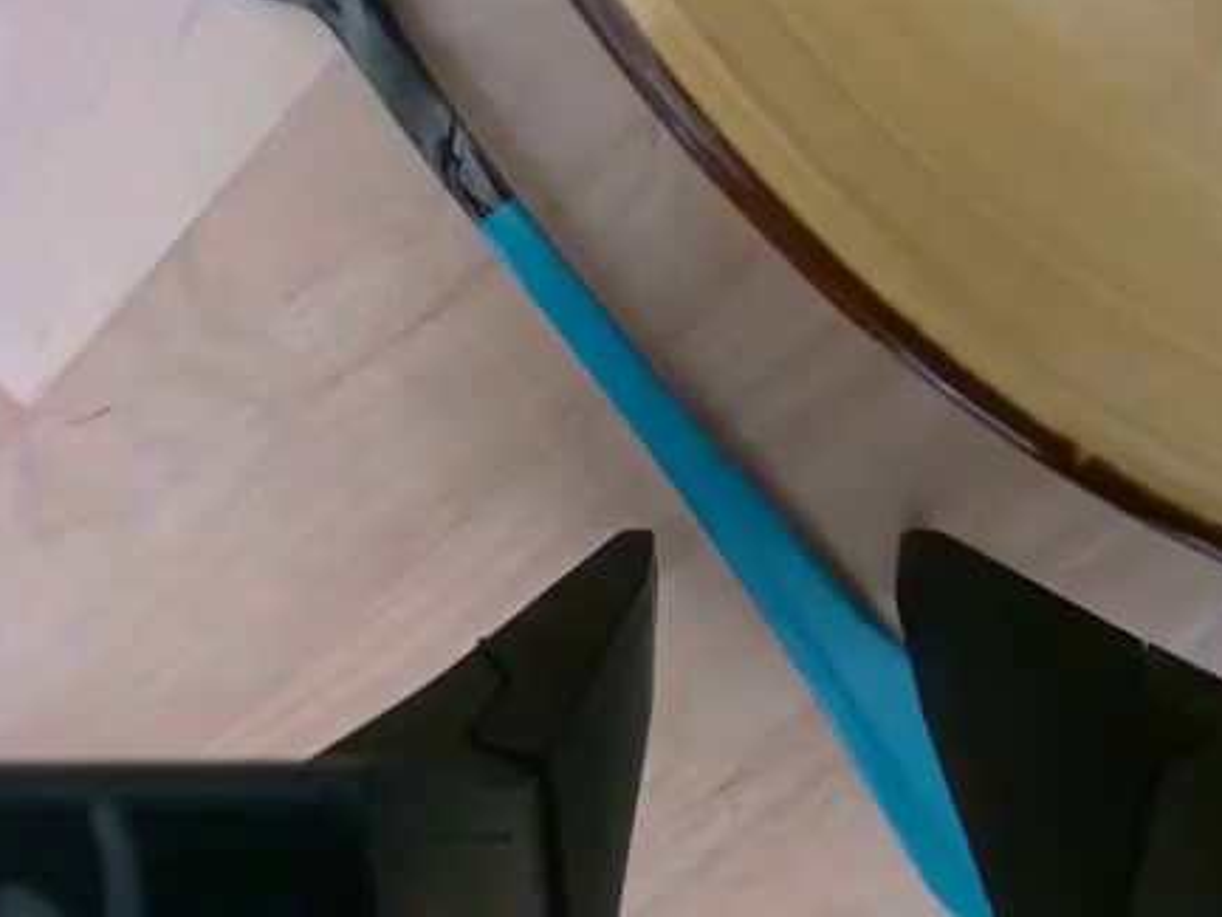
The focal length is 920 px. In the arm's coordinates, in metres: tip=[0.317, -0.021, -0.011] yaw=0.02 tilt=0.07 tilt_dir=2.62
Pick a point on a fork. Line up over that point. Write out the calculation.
Fork: at (639, 410)
Where the gripper would land: (788, 577)
Error right in the picture ≈ -0.017 m
Error up in the picture ≈ 0.022 m
Picture right, in the arm's axes = (cos(yaw), sin(yaw)) = (cos(0.02), sin(0.02)) = (1.000, 0.020)
Picture up, in the arm's axes = (-sin(yaw), cos(yaw)) = (-0.020, 1.000)
Move = error right * picture right + error up * picture up = -0.017 * (1.000, 0.020) + 0.022 * (-0.020, 1.000) = (-0.017, 0.022) m
Target = tip + move = (0.317, -0.021) + (-0.017, 0.022) = (0.300, 0.001) m
Length of the move = sqrt((-0.017)^2 + 0.022^2) = 0.028 m
Lined up to begin with (within 0.02 m)? 0.028 >= 0.02, so no
